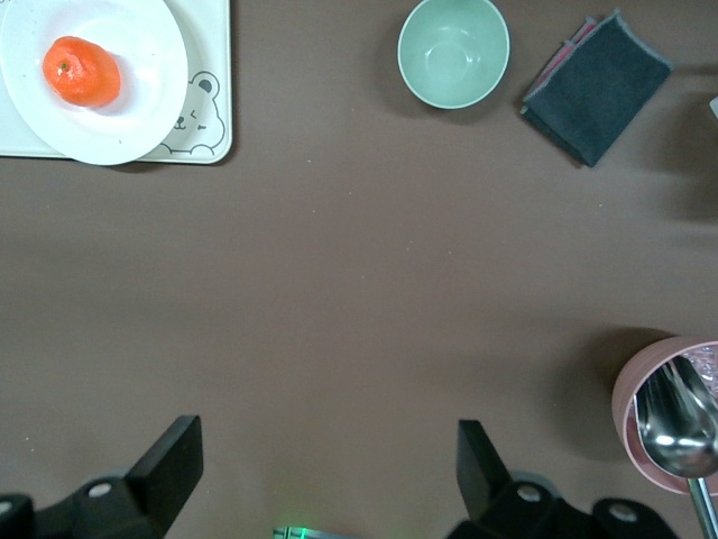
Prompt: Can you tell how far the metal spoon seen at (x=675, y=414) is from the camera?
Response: 0.529 meters

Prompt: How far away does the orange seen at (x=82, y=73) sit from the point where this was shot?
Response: 0.486 meters

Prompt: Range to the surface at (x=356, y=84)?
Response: 0.531 meters

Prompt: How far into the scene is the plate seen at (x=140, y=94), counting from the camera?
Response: 0.546 meters

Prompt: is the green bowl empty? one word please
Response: yes

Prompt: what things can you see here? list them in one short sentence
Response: there's an orange fruit on a white plate, a white tray with a bear drawing, a green bowl, a folded dark cloth, a pink cup with a metal spoon in it, and black gripper fingers.

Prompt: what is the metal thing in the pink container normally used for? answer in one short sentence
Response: it's a spoon, normally used for eating, stirring or serving food.

